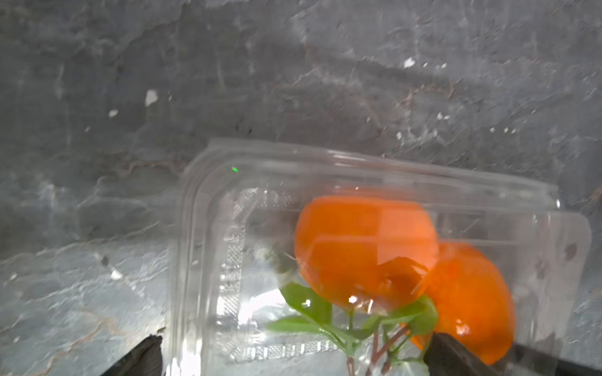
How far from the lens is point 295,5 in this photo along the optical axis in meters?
0.13

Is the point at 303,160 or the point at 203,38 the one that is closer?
the point at 203,38

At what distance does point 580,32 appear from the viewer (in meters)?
0.20

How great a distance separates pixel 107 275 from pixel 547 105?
295 millimetres

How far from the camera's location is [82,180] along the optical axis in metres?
0.12

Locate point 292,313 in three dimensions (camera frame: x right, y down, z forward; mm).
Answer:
(-5, 69, 158)

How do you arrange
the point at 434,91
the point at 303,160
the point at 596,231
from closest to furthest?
the point at 303,160
the point at 434,91
the point at 596,231

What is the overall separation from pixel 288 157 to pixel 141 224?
7.6cm

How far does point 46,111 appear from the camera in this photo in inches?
4.26

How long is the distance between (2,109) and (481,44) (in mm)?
244

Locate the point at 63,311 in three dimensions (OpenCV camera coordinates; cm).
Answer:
(-10.7, 5.2, 12.0)

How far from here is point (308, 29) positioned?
13.8 centimetres

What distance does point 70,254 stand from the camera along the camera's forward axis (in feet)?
0.39

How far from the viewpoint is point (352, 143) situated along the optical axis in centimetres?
15.6

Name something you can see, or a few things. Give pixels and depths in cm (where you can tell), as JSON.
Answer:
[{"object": "box", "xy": [213, 219], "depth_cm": 13.6}, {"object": "leaves", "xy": [310, 304]}, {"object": "oranges", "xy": [364, 244]}]

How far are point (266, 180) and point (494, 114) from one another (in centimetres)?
16.0

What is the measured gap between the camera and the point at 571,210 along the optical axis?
0.23 m

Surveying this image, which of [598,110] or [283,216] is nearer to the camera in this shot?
[283,216]
